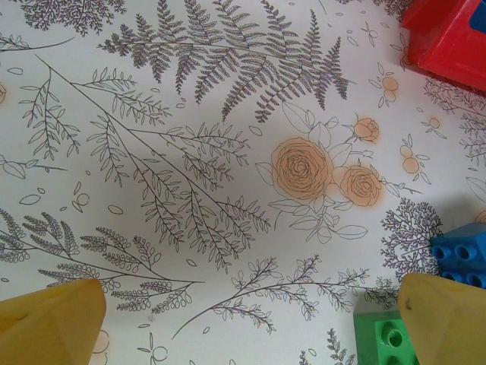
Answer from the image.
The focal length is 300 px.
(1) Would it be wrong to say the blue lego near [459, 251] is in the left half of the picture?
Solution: Yes
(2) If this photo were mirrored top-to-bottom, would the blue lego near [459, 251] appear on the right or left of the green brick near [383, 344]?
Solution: Right
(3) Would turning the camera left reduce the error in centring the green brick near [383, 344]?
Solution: No
